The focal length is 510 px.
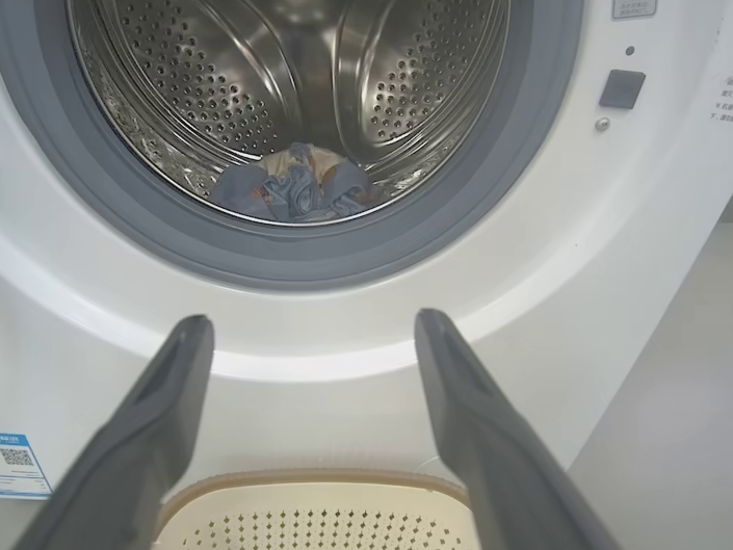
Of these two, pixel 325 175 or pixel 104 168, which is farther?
pixel 325 175

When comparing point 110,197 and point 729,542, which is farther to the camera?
point 729,542

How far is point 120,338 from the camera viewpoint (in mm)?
374

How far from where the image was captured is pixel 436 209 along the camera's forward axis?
352mm

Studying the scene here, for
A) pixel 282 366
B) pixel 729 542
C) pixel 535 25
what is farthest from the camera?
pixel 729 542

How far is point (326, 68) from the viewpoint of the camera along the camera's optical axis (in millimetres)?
611

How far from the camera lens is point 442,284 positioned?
385mm

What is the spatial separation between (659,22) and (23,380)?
0.500 m

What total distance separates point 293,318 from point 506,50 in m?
0.239

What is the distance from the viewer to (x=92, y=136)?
322 millimetres

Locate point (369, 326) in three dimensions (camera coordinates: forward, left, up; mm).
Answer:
(404, -2, -41)

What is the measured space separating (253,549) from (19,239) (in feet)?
1.065

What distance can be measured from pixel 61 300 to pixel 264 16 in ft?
1.308

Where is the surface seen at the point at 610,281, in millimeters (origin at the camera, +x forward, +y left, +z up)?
(375, -173, -4)

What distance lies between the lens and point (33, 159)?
0.297 meters

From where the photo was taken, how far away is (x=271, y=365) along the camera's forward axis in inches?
16.09

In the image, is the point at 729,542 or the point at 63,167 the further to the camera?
the point at 729,542

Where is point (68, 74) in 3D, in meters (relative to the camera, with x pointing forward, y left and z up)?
(0.304, 0.192, 0.129)

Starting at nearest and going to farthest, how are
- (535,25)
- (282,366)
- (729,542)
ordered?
(535,25), (282,366), (729,542)

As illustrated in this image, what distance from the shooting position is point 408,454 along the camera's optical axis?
0.483 m

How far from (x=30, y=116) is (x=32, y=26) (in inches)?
2.09

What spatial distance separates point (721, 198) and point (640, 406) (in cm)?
47.6

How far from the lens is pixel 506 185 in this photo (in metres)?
0.340
